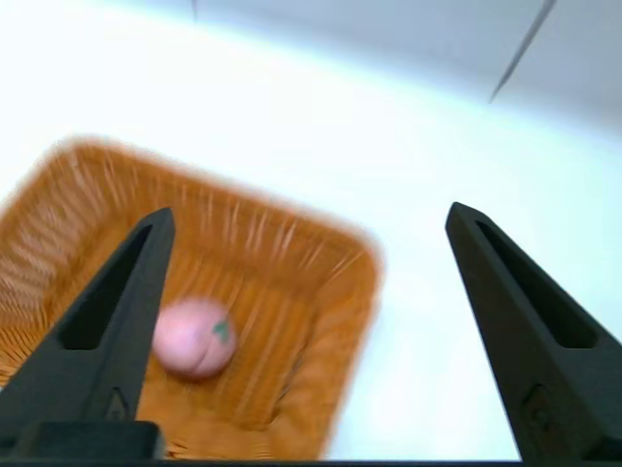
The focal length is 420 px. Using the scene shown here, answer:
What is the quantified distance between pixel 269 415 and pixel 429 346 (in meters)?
0.141

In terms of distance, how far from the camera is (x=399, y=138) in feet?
1.519

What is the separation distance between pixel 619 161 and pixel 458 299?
0.246 m

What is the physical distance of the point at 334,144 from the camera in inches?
17.92

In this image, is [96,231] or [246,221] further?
[96,231]

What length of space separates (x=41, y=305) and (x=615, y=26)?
21.43 inches

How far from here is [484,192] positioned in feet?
1.418

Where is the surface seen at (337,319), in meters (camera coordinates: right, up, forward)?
(0.019, -0.064, 0.314)

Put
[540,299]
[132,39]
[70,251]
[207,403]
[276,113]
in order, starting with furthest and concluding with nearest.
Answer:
[132,39] > [276,113] > [70,251] > [207,403] > [540,299]

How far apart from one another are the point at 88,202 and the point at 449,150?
1.202ft

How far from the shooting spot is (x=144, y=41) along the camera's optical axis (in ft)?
1.746

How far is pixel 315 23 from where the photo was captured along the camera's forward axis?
0.485 meters

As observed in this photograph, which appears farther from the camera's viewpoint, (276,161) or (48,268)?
(276,161)

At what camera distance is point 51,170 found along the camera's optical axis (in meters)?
0.331

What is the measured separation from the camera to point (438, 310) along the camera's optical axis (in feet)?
1.204

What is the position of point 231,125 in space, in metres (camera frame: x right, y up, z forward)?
(-0.090, 0.121, 0.463)

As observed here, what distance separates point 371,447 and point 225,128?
0.343m

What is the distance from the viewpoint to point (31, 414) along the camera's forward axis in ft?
0.211

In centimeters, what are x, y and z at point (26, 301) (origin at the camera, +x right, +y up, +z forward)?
(-23.5, -5.6, 32.3)

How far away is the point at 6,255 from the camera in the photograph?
30.4cm

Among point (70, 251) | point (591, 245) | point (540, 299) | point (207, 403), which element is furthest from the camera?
point (591, 245)

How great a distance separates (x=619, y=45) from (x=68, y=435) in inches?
19.44

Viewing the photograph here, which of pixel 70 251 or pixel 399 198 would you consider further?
pixel 399 198
